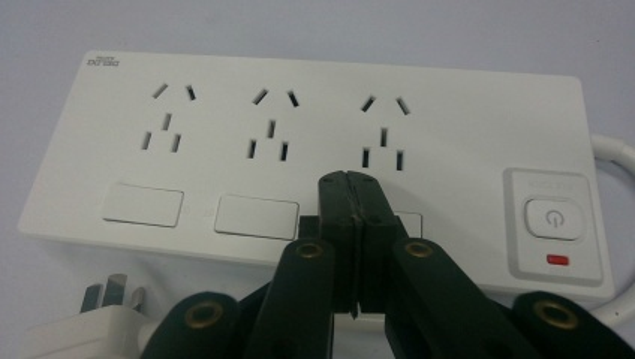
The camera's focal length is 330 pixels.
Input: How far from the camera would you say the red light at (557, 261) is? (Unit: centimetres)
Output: 10.4 centimeters
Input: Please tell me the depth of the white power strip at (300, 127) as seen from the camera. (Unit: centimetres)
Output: 12.8 centimeters
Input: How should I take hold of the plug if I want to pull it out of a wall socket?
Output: Grip the plug by its body with dry hands, rather than tugging on the cord.
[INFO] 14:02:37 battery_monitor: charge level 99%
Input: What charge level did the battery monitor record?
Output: 99%
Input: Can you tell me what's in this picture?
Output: A dark gripper is held over a white power strip with several sockets, buttons and a small red piece, with a plug at the lower left.
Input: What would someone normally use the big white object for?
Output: It is used to plug several electrical devices into one outlet.
